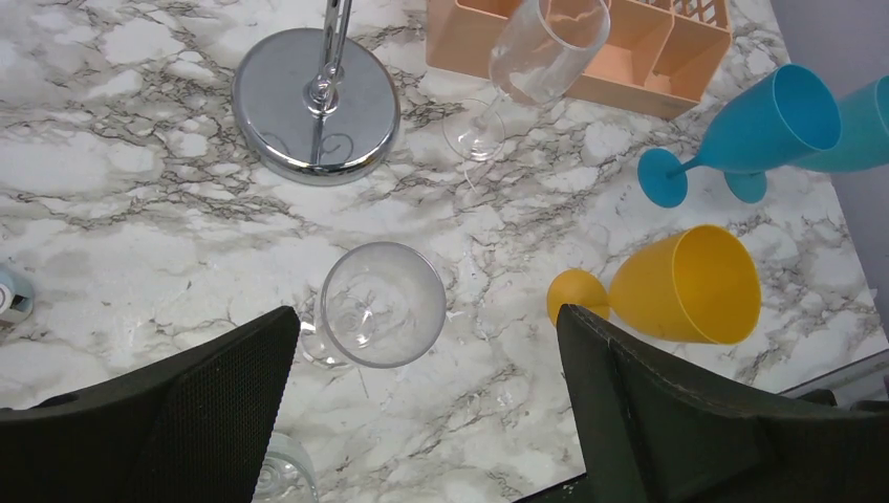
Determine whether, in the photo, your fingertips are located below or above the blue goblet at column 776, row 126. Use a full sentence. In the photo, the fingertips are below the blue goblet at column 776, row 126.
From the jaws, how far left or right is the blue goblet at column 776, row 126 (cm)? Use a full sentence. I need to move sideways to line up with the blue goblet at column 776, row 126, and the move is 28.5 cm right.
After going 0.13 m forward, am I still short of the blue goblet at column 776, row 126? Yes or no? Yes
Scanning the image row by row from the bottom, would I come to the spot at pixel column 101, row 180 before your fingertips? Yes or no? No.
